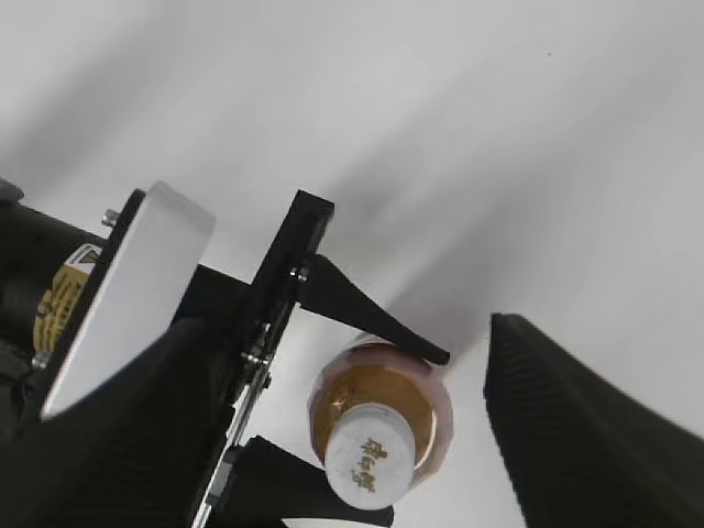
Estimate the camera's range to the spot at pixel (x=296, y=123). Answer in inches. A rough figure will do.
Close to 16 in.
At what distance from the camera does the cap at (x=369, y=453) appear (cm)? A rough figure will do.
About 17 cm.
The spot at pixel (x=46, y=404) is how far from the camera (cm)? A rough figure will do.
Roughly 15 cm from the viewpoint.
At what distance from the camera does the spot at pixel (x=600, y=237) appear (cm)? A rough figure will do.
It's about 37 cm away.
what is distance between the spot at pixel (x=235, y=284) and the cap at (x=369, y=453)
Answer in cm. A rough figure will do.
Roughly 9 cm.
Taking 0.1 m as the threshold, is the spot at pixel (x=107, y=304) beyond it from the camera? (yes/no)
Yes
